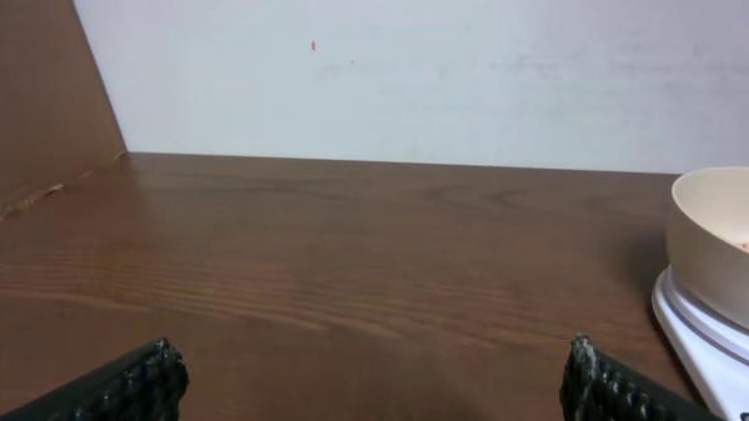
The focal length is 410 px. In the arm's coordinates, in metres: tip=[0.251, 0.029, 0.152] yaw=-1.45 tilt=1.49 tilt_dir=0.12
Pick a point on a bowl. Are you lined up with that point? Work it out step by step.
Bowl: pixel (720, 217)
Where the gripper would land, going straight down: below the image
Error right in the image ≈ 0.285 m
Error up in the image ≈ 0.227 m
Image right, in the arm's axes = (cos(yaw), sin(yaw)) = (cos(-1.45), sin(-1.45)) = (0.121, -0.993)
Image up, in the arm's axes = (-sin(yaw), cos(yaw)) = (0.993, 0.121)
Move = error right * image right + error up * image up = 0.285 * (0.121, -0.993) + 0.227 * (0.993, 0.121) = (0.260, -0.256) m
Target = tip + move = (0.251, 0.029) + (0.260, -0.256) = (0.511, -0.227) m
Distance to move = sqrt(0.260^2 + (-0.256)^2) = 0.365 m
Lined up (within 0.02 m)? 0.365 >= 0.02, so no
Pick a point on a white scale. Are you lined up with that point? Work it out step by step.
White scale: pixel (724, 354)
Where the gripper would land, going straight down: below the image
Error right in the image ≈ 0.229 m
Error up in the image ≈ 0.122 m
Image right, in the arm's axes = (cos(yaw), sin(yaw)) = (cos(-1.45), sin(-1.45)) = (0.121, -0.993)
Image up, in the arm's axes = (-sin(yaw), cos(yaw)) = (0.993, 0.121)
Move = error right * image right + error up * image up = 0.229 * (0.121, -0.993) + 0.122 * (0.993, 0.121) = (0.149, -0.213) m
Target = tip + move = (0.251, 0.029) + (0.149, -0.213) = (0.400, -0.184) m
Distance to move = sqrt(0.149^2 + (-0.213)^2) = 0.260 m
Lined up (within 0.02 m)? 0.260 >= 0.02, so no
